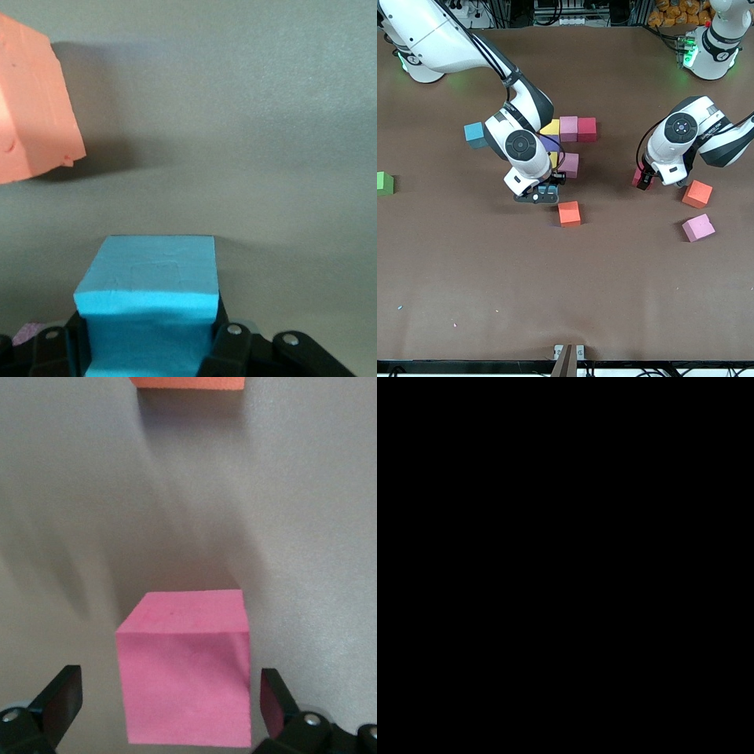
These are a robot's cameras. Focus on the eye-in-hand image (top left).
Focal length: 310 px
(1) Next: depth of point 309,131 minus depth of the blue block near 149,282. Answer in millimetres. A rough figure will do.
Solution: around 34 mm
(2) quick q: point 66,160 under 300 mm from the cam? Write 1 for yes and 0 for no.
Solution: 1
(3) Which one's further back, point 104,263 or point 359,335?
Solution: point 359,335
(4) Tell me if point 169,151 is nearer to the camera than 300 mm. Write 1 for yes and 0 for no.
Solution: 1
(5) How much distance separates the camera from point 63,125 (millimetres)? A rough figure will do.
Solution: around 143 mm
